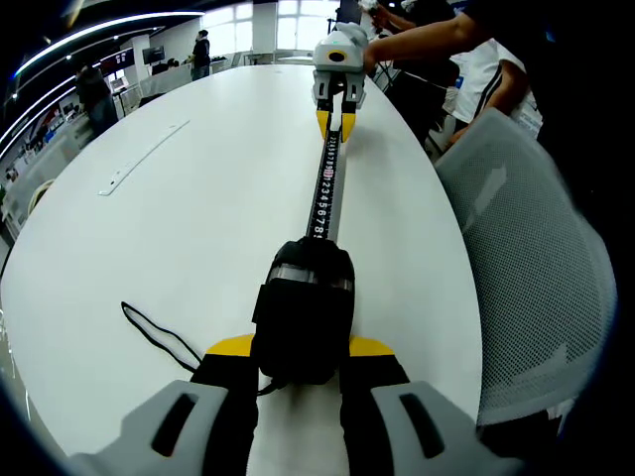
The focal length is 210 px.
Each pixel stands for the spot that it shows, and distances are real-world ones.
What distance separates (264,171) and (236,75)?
3.655ft

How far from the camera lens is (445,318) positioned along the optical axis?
6.55 inches

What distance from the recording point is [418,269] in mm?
200

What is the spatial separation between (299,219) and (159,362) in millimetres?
204

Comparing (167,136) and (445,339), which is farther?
(167,136)

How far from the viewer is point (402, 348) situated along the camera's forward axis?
15.0 cm

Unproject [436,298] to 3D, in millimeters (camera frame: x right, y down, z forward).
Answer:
(131, 62, 180)

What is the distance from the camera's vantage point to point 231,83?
28.14 inches

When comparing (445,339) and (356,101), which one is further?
(356,101)

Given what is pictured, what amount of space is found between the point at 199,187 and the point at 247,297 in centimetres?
17.2

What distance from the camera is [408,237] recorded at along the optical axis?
0.226m

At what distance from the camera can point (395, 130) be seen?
1.431ft

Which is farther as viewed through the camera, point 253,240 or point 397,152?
point 397,152

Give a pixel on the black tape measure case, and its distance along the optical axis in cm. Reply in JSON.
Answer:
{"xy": [303, 313], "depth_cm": 8.7}

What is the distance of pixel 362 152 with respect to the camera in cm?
33.7

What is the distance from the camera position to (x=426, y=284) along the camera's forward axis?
190 millimetres

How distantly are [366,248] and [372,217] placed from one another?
47mm

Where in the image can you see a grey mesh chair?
[536,257]

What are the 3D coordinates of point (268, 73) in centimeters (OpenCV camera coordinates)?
(-22.8, -93.9, 89.9)
